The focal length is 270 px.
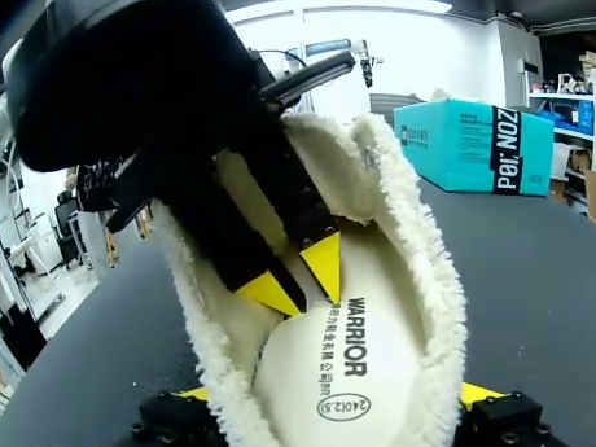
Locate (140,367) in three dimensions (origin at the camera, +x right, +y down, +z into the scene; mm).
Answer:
(-99, 79, 128)

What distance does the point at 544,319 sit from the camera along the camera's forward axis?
0.344 feet

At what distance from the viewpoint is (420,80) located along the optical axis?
2829 mm

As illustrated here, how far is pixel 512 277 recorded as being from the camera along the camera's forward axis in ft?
0.494

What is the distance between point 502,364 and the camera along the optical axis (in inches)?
3.48

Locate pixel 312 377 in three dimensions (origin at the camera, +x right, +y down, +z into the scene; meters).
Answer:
(0.004, 0.051, 0.080)

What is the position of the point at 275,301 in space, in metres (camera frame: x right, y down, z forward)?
(-0.011, 0.036, 0.124)

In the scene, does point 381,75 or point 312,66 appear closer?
point 312,66

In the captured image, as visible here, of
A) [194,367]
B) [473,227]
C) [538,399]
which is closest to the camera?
[538,399]

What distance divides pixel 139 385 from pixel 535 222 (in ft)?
1.364

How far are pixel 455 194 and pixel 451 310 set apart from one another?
0.353 metres

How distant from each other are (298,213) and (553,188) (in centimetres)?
214.7

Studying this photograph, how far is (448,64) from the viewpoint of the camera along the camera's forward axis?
2.674 m

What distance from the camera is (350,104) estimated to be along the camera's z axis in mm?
3004

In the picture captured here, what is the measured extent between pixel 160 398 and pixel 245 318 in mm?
55

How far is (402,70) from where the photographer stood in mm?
2822

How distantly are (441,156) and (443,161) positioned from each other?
12 millimetres

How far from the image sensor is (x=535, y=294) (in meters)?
0.127

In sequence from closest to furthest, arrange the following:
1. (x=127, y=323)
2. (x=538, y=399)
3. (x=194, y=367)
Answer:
1. (x=538, y=399)
2. (x=194, y=367)
3. (x=127, y=323)

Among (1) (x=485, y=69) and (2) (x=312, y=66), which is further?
(1) (x=485, y=69)

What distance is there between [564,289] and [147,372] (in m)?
0.288

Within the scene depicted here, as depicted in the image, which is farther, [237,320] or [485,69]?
[485,69]

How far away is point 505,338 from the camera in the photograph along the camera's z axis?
10.2cm
